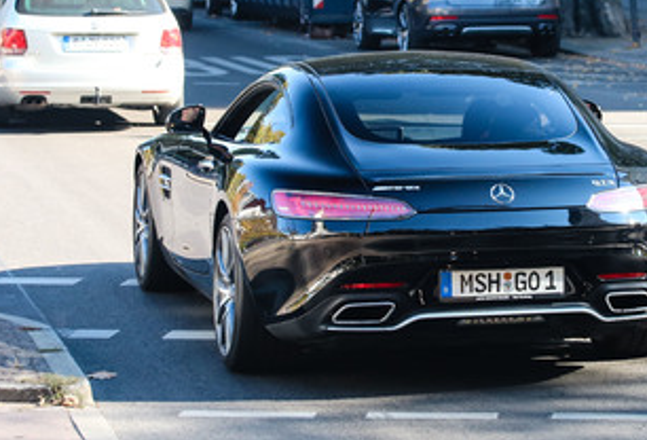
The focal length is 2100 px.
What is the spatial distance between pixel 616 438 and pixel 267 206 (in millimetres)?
1759

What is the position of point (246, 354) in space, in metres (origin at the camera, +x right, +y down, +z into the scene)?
(-0.31, 0.55, 8.61)

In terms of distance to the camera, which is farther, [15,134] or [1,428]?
[15,134]

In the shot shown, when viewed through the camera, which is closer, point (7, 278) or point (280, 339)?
point (280, 339)

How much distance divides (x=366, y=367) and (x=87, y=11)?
11.3 metres

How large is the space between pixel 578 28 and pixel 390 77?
21.4 meters

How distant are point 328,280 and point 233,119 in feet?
6.31

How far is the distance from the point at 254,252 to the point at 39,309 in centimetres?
238

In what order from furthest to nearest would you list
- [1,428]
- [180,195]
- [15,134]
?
1. [15,134]
2. [180,195]
3. [1,428]

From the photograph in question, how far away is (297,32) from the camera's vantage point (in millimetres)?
35089

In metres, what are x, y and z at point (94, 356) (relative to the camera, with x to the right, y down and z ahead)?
(-1.00, 0.60, 9.28)

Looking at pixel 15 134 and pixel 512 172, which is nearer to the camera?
pixel 512 172

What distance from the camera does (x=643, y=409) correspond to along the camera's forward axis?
795 centimetres

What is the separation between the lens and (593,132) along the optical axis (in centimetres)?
866

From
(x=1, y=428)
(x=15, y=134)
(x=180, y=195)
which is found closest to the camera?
(x=1, y=428)

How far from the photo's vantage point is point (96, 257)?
12168mm

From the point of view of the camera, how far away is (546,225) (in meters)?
7.97

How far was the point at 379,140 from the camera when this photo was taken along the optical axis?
845cm

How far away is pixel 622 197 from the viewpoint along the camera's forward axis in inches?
320

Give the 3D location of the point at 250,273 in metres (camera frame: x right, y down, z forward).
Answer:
(-0.29, 0.22, 8.42)

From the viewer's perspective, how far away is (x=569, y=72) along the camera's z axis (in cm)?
2503

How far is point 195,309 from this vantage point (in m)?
10.5

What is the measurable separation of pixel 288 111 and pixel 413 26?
18.4 meters
